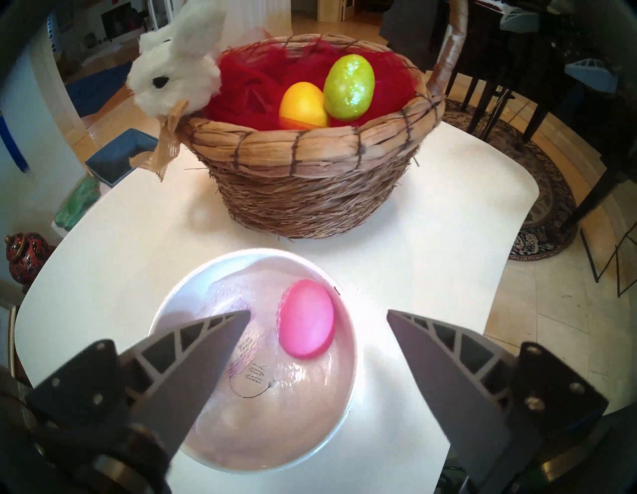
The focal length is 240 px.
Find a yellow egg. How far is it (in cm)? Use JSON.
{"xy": [303, 106], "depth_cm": 16.5}
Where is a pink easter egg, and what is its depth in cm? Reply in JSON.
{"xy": [306, 324], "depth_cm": 15.0}
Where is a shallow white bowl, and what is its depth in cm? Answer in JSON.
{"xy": [169, 302], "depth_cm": 15.5}
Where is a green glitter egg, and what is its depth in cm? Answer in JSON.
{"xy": [347, 86], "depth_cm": 14.9}
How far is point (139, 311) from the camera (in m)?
0.20
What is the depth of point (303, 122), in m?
0.16
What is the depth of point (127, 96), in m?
2.12
